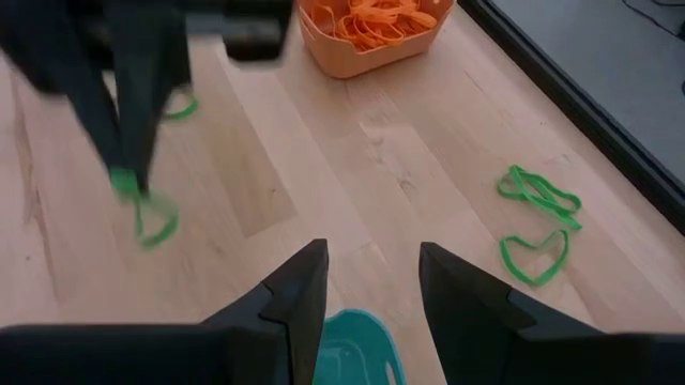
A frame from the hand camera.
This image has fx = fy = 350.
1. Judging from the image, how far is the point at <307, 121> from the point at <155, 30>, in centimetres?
19.8 centimetres
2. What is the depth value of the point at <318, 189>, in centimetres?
30.9 centimetres
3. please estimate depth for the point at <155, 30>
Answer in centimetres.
14.7 centimetres
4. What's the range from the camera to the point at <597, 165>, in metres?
0.338 metres
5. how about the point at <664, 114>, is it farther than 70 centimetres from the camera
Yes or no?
Yes
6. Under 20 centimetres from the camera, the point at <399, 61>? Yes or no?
No
